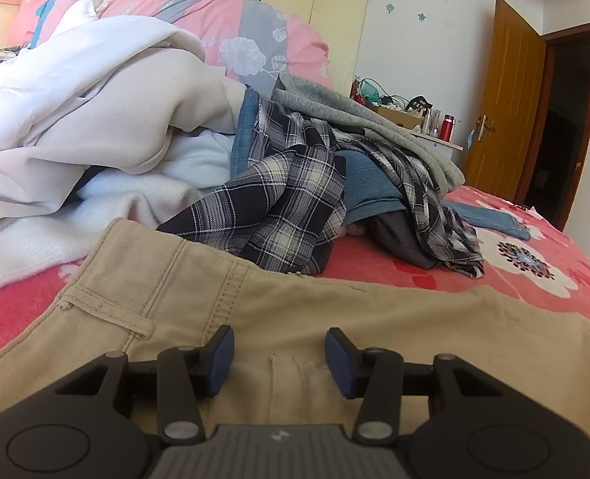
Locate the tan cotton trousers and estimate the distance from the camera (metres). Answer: 364,322, 0.165 m
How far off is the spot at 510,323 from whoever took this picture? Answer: It's roughly 0.180 m from the lens.
